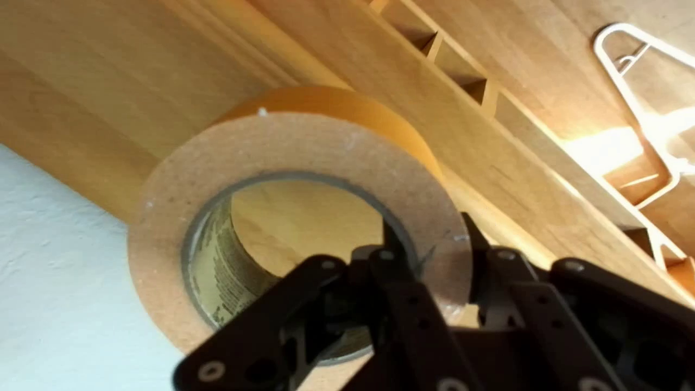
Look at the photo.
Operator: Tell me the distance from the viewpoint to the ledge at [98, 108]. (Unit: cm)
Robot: 24.9 cm
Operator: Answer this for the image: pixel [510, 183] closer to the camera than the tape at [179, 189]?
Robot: no
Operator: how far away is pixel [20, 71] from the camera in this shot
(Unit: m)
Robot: 0.248 m
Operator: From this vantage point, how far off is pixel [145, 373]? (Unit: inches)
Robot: 12.9 in
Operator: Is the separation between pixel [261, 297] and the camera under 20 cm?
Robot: yes
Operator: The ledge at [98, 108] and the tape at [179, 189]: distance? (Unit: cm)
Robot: 16.9 cm
